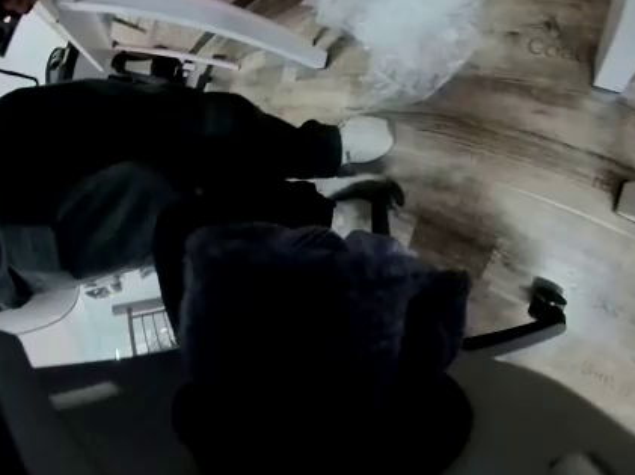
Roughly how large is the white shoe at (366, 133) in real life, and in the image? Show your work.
Actual size ~ 11.7 cm
Endpoints: (365, 116), (369, 162)
Size in pixels = sqrt((369 - 365)**2 + (162 - 116)**2) = 46 px
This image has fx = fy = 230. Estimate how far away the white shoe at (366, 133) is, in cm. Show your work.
Depth = focal length * actual size / size in pixels = 230 * 11.7 / 46 = 58.5 cm
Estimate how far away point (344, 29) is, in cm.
56.3
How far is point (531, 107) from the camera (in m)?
0.316
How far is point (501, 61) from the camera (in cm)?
33.7
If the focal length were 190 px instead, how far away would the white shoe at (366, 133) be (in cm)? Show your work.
Depth = focal length * actual size / size in pixels = 190 * 11.7 / 46 = 48.3 cm
